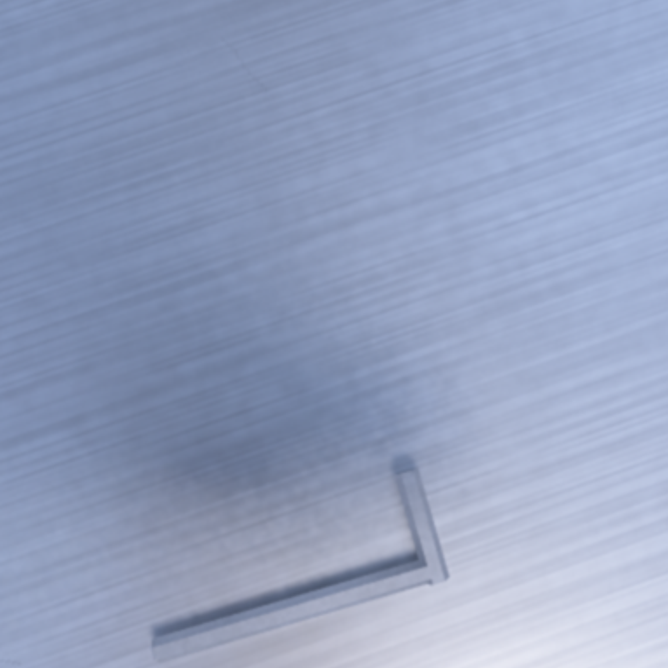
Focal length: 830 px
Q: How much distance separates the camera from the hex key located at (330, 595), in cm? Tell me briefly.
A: From the viewpoint of this photo, the hex key located at (330, 595) is 13.2 centimeters away.
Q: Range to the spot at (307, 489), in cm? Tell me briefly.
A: Relative to the camera, the spot at (307, 489) sits at a depth of 13.8 centimeters.
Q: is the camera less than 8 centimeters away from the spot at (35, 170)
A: No
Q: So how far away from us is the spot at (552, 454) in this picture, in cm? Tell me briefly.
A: In camera coordinates, the spot at (552, 454) has a depth of 13.8 centimeters.
